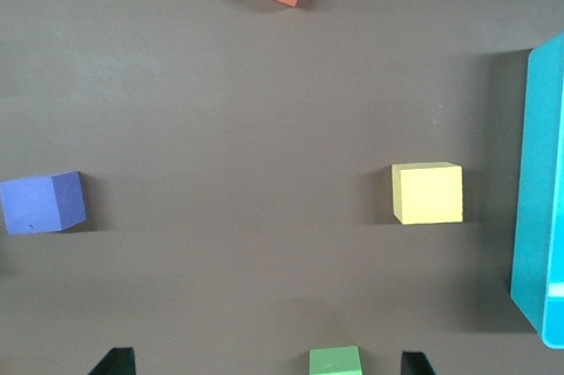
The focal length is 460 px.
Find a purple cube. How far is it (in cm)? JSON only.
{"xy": [39, 205], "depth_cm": 49.7}
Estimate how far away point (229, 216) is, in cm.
55.1
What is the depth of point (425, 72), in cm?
51.7
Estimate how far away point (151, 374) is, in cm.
58.6
